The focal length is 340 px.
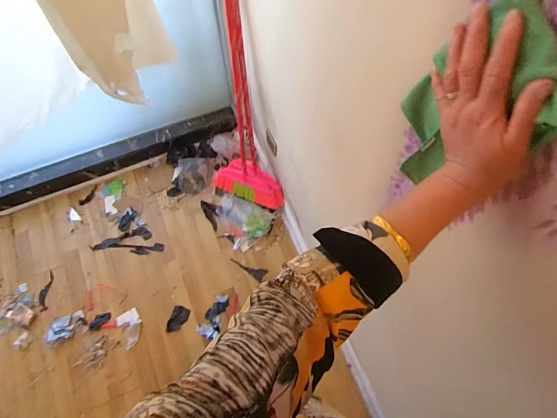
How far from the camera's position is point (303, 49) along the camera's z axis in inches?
30.15

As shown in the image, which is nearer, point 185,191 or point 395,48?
point 395,48

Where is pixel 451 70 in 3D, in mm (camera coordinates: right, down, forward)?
(170, -136, 334)

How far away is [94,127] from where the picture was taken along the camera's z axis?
4.227 feet

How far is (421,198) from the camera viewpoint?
0.356m

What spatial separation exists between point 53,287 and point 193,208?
0.624m

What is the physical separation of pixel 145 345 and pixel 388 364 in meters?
0.894

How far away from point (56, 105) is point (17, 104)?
0.134m

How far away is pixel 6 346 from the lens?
1206 millimetres

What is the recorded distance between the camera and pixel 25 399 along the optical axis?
115.8cm

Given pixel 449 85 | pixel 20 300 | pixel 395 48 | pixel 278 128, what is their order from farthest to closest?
1. pixel 20 300
2. pixel 278 128
3. pixel 395 48
4. pixel 449 85

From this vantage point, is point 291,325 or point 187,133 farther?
point 187,133

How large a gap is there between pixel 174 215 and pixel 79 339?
601mm

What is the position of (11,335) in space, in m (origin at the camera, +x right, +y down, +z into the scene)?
(-0.993, 0.471, 1.228)

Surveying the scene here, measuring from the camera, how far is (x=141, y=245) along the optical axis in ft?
4.661

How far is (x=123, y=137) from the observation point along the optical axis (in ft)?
4.616

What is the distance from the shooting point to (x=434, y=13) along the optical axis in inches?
20.34

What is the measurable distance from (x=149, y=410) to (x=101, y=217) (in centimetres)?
141.2

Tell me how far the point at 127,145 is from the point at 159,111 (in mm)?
204

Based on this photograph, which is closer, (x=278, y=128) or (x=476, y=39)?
(x=476, y=39)

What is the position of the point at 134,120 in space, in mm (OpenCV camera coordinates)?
(-602, -369, 1389)

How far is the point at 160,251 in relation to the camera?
1.422m

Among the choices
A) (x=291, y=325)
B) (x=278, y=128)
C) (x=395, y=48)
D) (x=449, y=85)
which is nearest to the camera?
(x=291, y=325)
